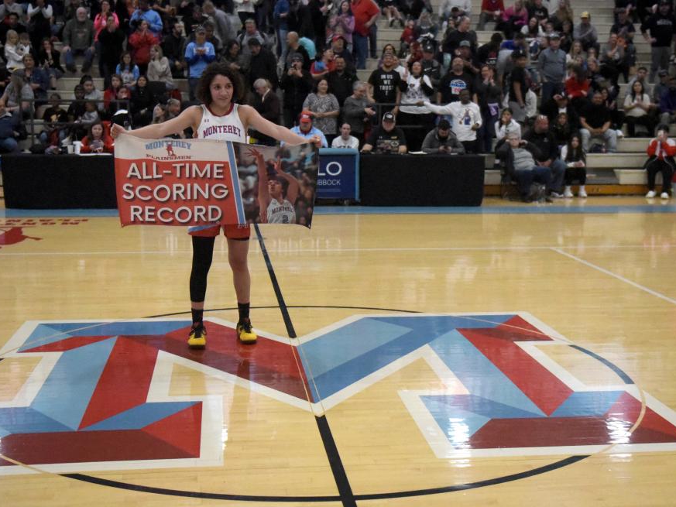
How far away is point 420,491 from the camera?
4107mm

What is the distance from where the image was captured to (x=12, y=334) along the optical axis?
6.69 m

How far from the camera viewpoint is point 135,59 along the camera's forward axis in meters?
17.2

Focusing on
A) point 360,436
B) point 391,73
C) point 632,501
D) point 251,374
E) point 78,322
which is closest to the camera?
point 632,501

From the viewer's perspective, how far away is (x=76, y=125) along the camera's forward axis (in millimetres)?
15541

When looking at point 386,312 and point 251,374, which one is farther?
point 386,312

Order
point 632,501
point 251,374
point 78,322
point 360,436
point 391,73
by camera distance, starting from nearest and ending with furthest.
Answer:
1. point 632,501
2. point 360,436
3. point 251,374
4. point 78,322
5. point 391,73

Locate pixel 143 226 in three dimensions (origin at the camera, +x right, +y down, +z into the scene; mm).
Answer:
(-2806, -391, 12355)

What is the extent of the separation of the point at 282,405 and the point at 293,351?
3.55 ft

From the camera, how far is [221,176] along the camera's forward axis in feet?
20.5

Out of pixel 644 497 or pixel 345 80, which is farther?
pixel 345 80

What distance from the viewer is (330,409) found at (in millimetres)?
5140

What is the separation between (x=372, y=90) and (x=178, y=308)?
378 inches

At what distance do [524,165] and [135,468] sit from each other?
12.3 metres

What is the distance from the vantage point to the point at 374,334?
6.70 meters

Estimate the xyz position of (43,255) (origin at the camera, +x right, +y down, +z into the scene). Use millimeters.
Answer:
(-3463, 18, 10057)

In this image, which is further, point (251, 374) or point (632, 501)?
point (251, 374)

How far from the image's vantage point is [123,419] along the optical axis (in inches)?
194

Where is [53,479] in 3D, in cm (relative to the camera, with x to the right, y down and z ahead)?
(-139, 110, 417)

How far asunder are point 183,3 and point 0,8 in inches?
153

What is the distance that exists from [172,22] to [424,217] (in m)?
8.02

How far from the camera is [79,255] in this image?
10.0m

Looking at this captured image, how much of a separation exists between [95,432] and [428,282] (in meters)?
4.53
